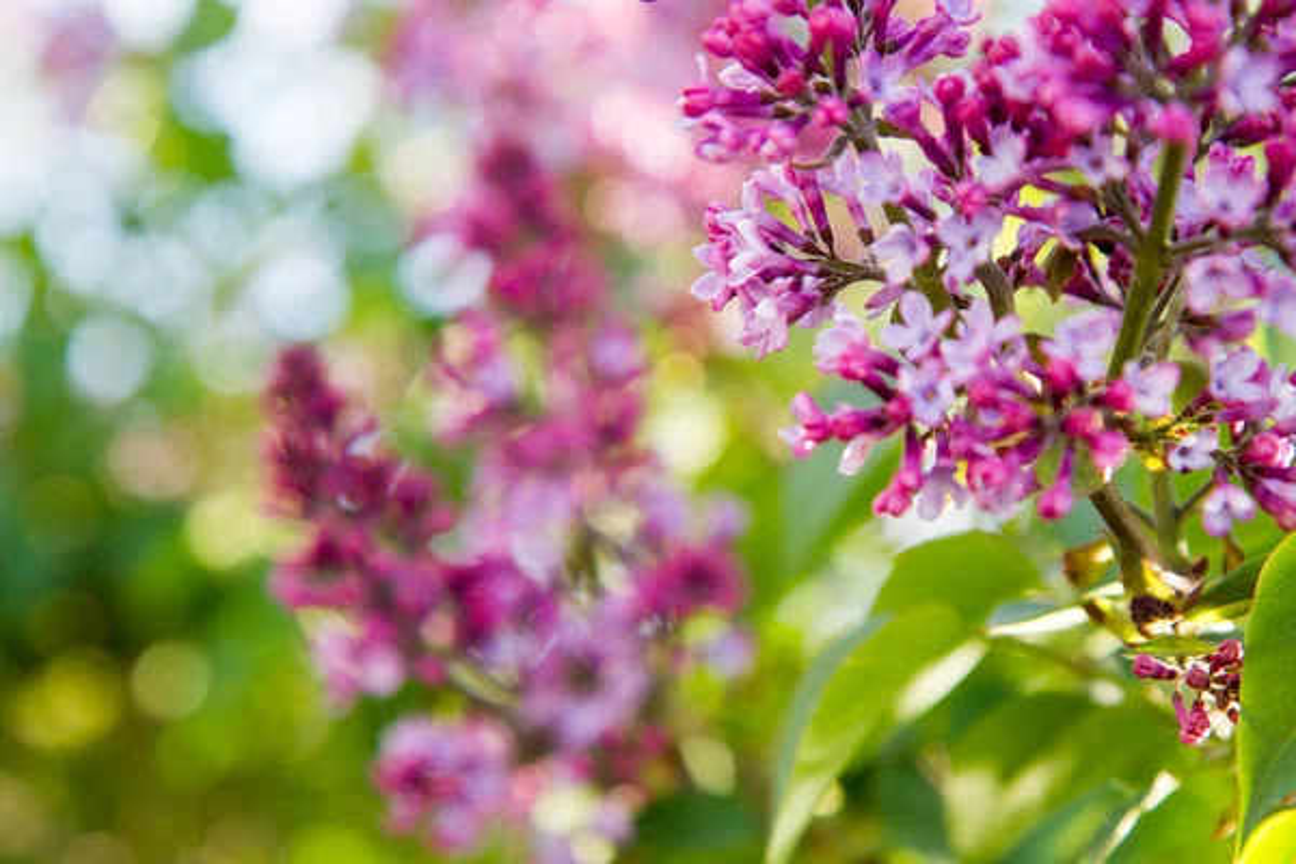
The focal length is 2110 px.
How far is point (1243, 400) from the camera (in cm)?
31.8
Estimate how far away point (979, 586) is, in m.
0.38
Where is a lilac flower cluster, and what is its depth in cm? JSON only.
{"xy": [1202, 687], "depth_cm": 32.4}
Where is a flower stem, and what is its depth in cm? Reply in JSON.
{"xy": [1135, 340], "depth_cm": 31.6}
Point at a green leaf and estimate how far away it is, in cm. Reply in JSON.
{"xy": [960, 575], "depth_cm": 38.3}
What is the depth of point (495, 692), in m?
0.53
